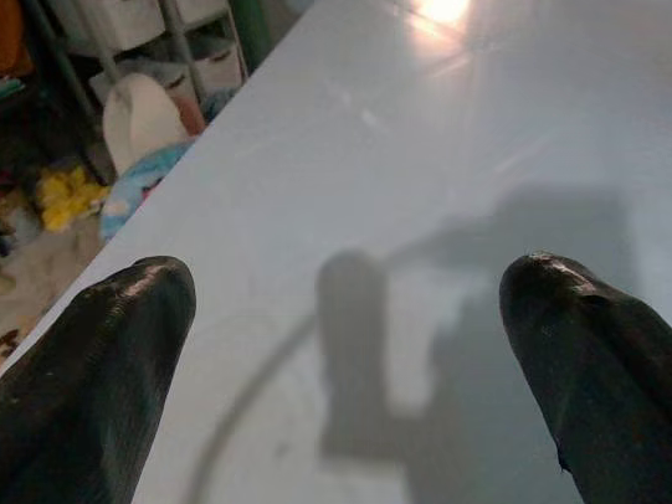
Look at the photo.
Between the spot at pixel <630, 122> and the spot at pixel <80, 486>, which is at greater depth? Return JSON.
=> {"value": "spot at pixel <630, 122>"}
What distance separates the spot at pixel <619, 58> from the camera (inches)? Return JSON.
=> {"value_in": 13.4}
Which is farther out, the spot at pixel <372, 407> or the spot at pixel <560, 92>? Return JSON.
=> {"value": "spot at pixel <560, 92>"}
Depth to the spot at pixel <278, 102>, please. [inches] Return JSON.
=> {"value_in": 13.9}
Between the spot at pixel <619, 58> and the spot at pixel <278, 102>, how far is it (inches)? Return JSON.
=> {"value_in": 9.1}
